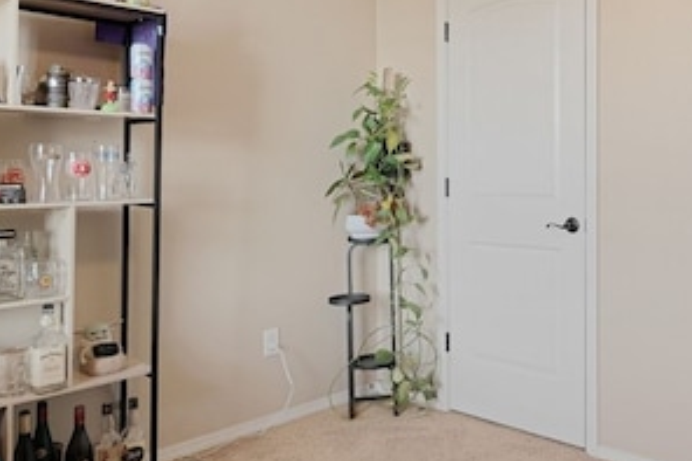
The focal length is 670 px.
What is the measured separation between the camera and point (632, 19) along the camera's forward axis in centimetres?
244

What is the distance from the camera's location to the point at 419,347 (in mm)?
3494

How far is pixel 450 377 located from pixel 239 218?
49.6 inches

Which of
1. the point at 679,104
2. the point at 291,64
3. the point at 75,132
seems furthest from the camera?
the point at 291,64

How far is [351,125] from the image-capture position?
3.54 m

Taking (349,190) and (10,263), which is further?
(349,190)

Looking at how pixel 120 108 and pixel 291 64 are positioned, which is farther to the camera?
pixel 291 64

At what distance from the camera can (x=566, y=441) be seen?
282cm

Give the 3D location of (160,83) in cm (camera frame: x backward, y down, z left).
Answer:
(-254, -52, 62)

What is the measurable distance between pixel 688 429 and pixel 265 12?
2.54 meters

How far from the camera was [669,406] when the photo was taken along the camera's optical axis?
242cm

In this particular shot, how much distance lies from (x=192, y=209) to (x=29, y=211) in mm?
597

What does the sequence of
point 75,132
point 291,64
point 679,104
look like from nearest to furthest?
1. point 679,104
2. point 75,132
3. point 291,64

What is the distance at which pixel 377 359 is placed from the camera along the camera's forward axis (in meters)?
3.33

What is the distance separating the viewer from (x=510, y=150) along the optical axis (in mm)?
2964

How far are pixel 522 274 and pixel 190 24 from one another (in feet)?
5.84

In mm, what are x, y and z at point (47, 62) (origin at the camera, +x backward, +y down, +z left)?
(-2699, -616, 1027)

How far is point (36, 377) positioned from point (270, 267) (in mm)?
1115

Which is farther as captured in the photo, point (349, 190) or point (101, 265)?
point (349, 190)

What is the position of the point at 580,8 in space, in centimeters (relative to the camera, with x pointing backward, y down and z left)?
(-262, -93, -98)

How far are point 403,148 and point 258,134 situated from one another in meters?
0.70

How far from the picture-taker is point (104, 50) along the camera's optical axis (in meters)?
2.82

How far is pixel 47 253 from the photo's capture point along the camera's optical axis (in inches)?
102
